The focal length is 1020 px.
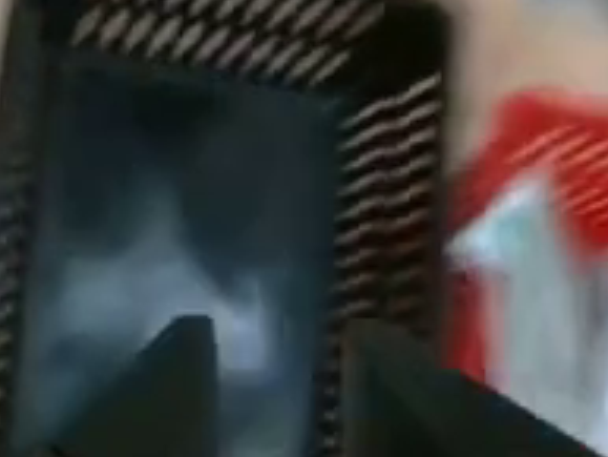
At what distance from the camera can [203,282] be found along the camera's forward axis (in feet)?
0.93

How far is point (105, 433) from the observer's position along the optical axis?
0.251 ft

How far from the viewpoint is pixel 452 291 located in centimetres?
24.7

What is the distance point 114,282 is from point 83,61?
0.204 feet

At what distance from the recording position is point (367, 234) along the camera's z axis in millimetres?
280

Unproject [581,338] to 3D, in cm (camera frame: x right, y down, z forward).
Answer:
(7.3, 2.9, 28.6)

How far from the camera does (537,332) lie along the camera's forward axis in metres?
0.27

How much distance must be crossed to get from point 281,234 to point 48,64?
0.264 feet

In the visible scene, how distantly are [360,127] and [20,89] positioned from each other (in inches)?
3.88

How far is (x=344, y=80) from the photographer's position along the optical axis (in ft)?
0.95

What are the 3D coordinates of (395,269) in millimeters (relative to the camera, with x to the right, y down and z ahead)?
(22, 10, 265)

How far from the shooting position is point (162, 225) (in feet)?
0.93

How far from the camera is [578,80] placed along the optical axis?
1.087ft

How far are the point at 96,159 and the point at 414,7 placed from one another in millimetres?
94

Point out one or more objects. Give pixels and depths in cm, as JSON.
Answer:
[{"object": "black bin", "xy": [215, 244], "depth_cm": 28.6}]
